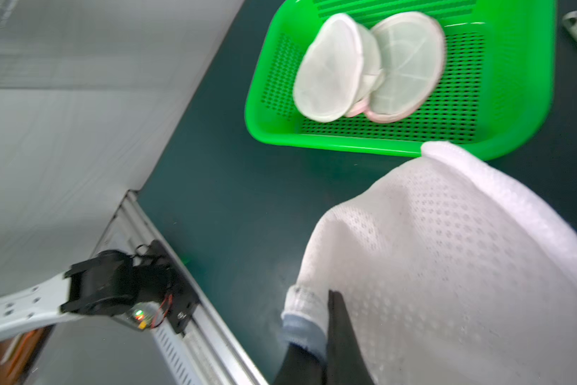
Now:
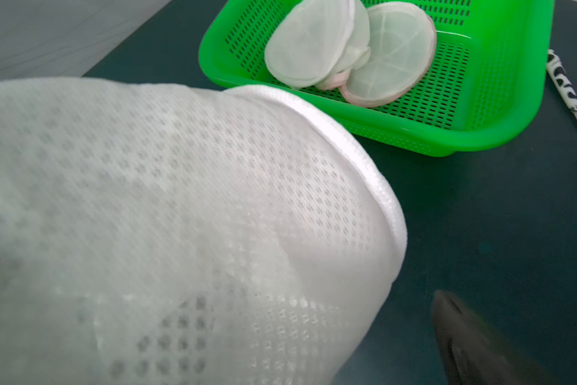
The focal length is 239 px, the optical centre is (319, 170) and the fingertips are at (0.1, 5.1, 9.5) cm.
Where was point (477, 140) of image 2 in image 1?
[498, 148]
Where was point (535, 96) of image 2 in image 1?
[544, 92]
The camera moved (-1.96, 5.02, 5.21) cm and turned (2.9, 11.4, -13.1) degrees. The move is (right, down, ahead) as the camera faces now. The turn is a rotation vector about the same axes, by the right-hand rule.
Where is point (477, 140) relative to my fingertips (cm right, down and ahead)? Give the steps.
Same point in image 1: (498, 148)
Lens distortion: small
Without the rotation = (498, 148) rotated by (-2.9, -11.4, 13.1) degrees = (432, 193)
Disparity in y = 193 - 140 = 53 px
Pixels from centre = 193 - 170 = 23 px
Depth = (focal length × move down - pixels from centre × move ahead) / disparity = (239 × 5.02 - 23 × 5.21) / 53 = (1199.78 - 119.83) / 53 = 1079.95 / 53 = 20.4 cm
Right of the camera ≈ 13.4 cm
Down from the camera ≈ -2.3 cm
Offset = (right, down, depth) - fingertips = (13.4, -2.3, 20.4) - (0.1, 5.1, 9.5) = (13.3, -7.4, 10.9) cm
Between the fingers? no
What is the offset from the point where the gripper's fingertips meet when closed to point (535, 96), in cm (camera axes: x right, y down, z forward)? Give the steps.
Same point in image 1: (544, 92)
Lens distortion: small
Without the rotation = (544, 92) rotated by (-2.9, -11.4, 13.1) degrees = (474, 155)
Disparity in x = 474 - 535 = -61 px
Pixels from centre = 474 - 319 = 155 px
Depth = (focal length × move right - pixels from centre × move ahead) / disparity = (239 × (-1.96) - 155 × 5.21) / (-61) = (-468.44 - 807.55) / (-61) = -1275.99 / (-61) = 20.9 cm
Right of the camera ≈ 18.9 cm
Down from the camera ≈ -6.0 cm
Offset = (right, down, depth) - fingertips = (18.9, -6.0, 20.9) - (0.1, 5.1, 9.5) = (18.8, -11.1, 11.4) cm
Between the fingers? no
